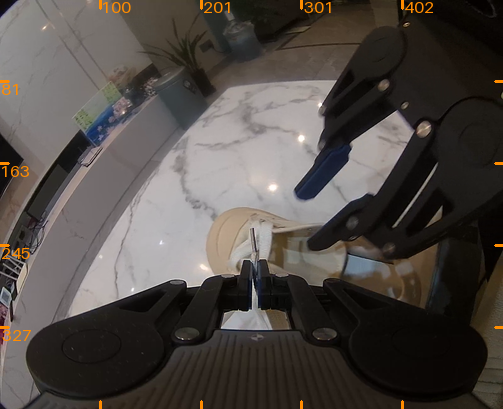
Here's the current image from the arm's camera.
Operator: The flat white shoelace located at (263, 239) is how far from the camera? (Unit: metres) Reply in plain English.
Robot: Estimated at 0.216 m.
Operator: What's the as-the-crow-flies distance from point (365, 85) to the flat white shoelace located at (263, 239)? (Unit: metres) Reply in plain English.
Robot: My estimate is 0.155 m.
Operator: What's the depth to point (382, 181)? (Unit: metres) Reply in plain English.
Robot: Looks like 0.292 m.
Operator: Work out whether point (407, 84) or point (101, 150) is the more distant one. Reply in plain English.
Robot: Point (101, 150), I'd say.
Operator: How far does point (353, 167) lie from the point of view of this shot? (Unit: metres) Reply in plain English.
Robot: Close to 0.324 m.
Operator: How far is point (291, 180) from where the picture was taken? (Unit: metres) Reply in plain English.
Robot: It's roughly 0.356 m from the lens.
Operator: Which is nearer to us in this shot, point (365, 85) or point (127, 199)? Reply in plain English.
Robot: Point (365, 85), I think.
